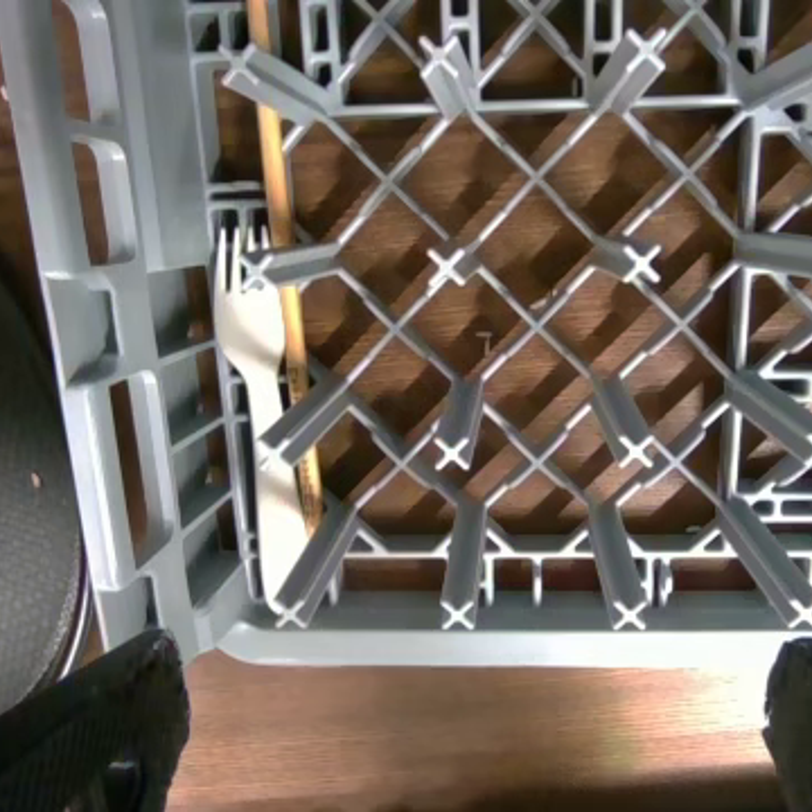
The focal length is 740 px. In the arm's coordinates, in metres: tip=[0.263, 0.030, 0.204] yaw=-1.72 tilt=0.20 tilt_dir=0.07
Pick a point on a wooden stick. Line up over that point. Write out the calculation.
Wooden stick: at (271, 138)
Spot straight below the gripper: (503, 370)
Error right in the picture ≈ -0.084 m
Error up in the picture ≈ 0.087 m
Picture right, in the arm's axes = (cos(yaw), sin(yaw)) = (cos(-1.72), sin(-1.72)) = (-0.149, -0.989)
Picture up, in the arm's axes = (-sin(yaw), cos(yaw)) = (0.989, -0.149)
Move = error right * picture right + error up * picture up = -0.084 * (-0.149, -0.989) + 0.087 * (0.989, -0.149) = (0.099, 0.070) m
Target = tip + move = (0.263, 0.030) + (0.099, 0.070) = (0.362, 0.100) m
Distance to move = sqrt(0.099^2 + 0.070^2) = 0.121 m
Lined up before the move (within 0.02 m)? 0.121 >= 0.02, so no
